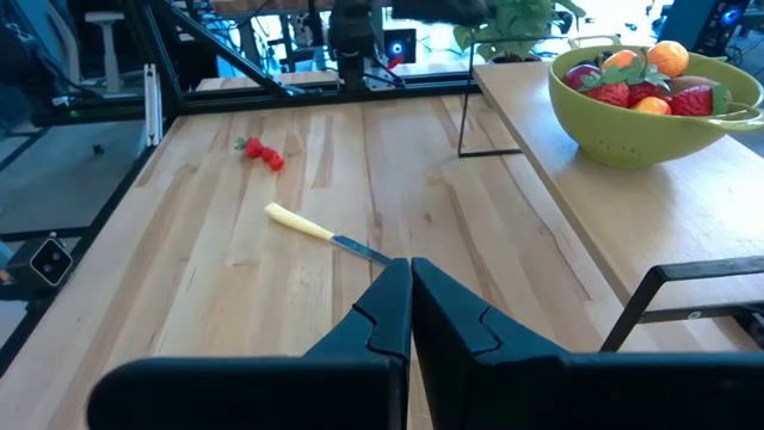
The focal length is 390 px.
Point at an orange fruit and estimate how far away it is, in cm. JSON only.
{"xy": [666, 54], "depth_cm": 29.1}
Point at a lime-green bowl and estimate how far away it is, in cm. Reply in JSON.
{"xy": [633, 139], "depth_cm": 29.0}
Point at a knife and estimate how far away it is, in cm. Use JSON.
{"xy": [284, 216], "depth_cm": 51.3}
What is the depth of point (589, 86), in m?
0.310
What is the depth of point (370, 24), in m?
0.699
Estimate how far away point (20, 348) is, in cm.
39.1
